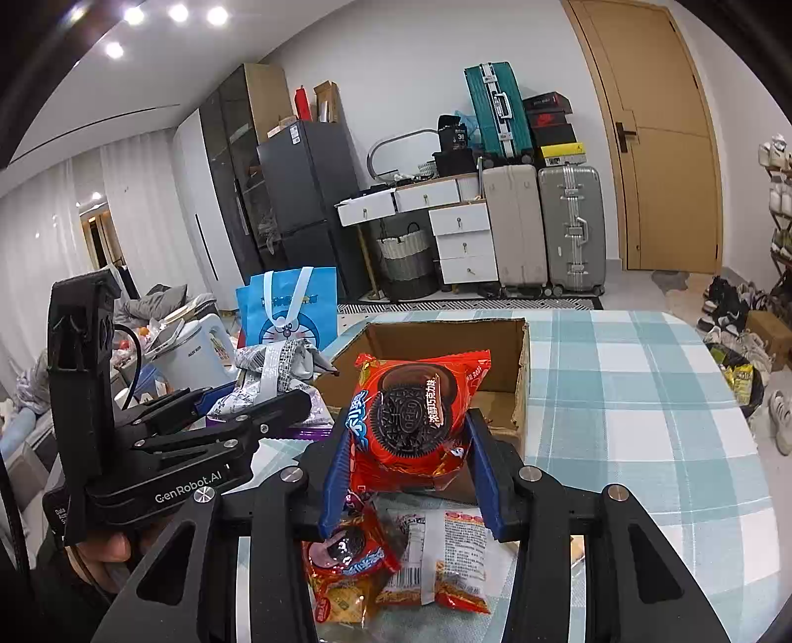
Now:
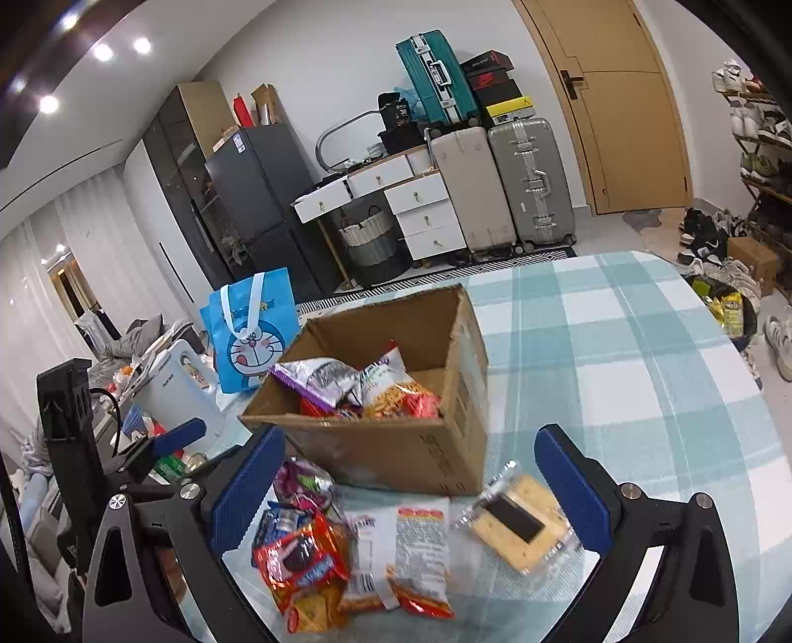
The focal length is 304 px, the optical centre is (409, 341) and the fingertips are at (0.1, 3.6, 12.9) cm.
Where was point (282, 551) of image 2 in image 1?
[329, 540]
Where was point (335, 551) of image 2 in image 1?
[384, 545]
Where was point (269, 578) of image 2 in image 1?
[310, 565]
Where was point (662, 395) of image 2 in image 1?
[675, 444]
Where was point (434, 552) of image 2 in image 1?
[477, 553]
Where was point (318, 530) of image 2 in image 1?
[368, 523]
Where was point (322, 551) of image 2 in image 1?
[373, 543]
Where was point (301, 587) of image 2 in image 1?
[344, 576]
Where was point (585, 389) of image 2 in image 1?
[611, 430]
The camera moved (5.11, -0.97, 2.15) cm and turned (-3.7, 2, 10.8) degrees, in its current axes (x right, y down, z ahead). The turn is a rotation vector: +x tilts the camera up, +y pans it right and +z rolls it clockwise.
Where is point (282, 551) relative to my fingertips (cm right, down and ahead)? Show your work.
In image 1: (329, 540)
Lens distortion: too large to triangulate
Estimated depth ≈ 16.2 cm
Right of the camera ≈ -8.9 cm
Down from the camera ≈ 14.8 cm
Offset = (right, down, depth) − fingertips = (-8.9, 14.8, 16.2) − (0.1, 3.6, 12.9) = (-9.0, 11.2, 3.3) cm
Between the fingers? no
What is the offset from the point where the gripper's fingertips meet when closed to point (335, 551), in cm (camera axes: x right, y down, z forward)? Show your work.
In image 1: (384, 545)
Lens distortion: too large to triangulate
Estimated depth ≈ 15.9 cm
Right of the camera ≈ -4.8 cm
Down from the camera ≈ 13.7 cm
Offset = (right, down, depth) − fingertips = (-4.8, 13.7, 15.9) − (0.1, 3.6, 12.9) = (-4.9, 10.1, 3.0) cm
Between the fingers? no
